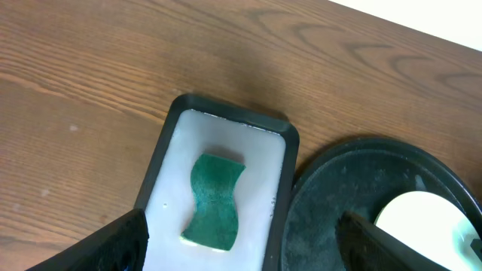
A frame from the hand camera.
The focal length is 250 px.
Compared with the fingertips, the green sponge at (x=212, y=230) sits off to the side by 3.8 cm left.
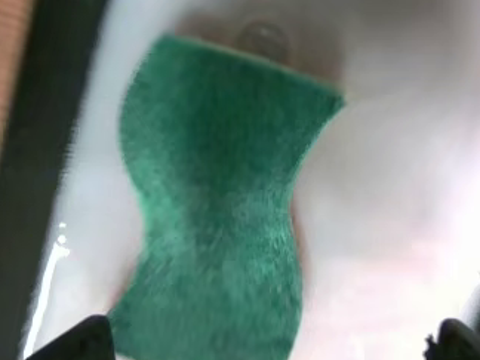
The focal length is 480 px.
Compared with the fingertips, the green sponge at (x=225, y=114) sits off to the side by 1.4 cm left.
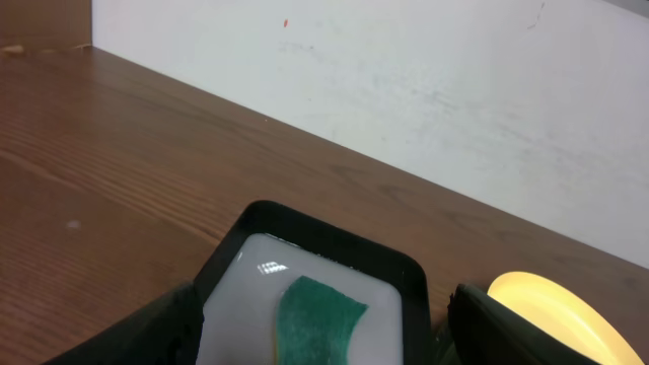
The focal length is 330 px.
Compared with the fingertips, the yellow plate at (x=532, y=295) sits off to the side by 23.1 cm right.
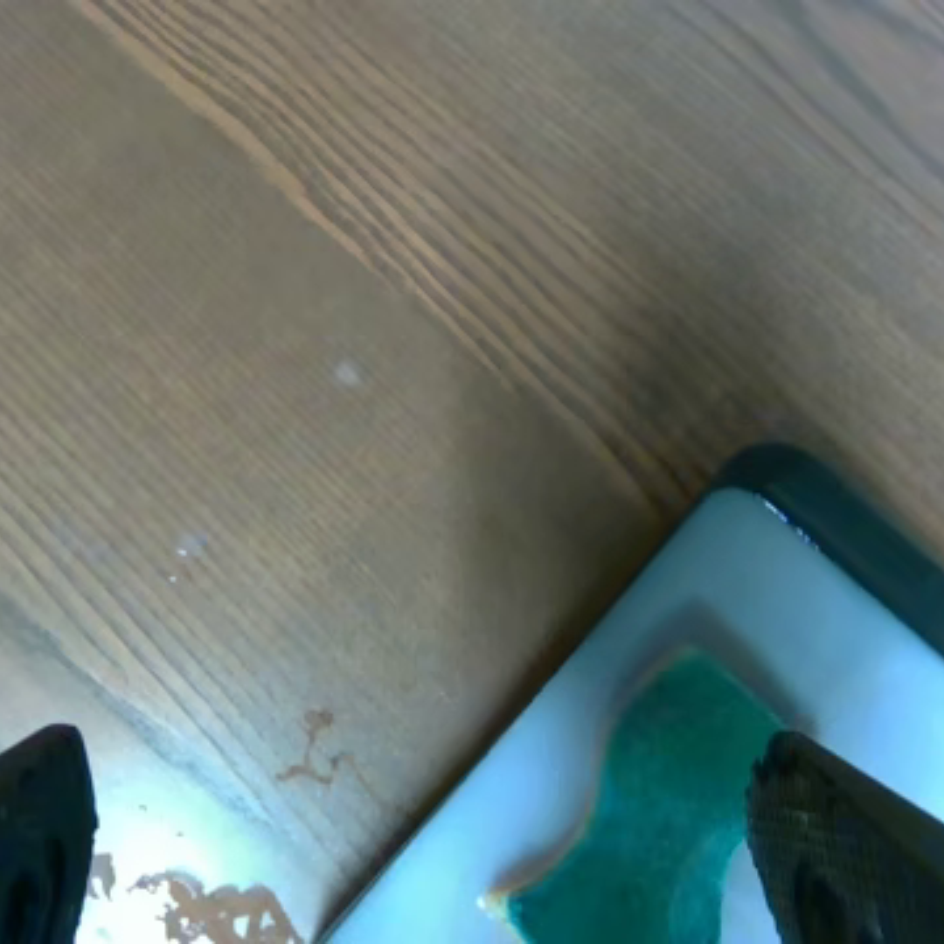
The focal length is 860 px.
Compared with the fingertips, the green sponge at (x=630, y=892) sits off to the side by 7.3 cm right.
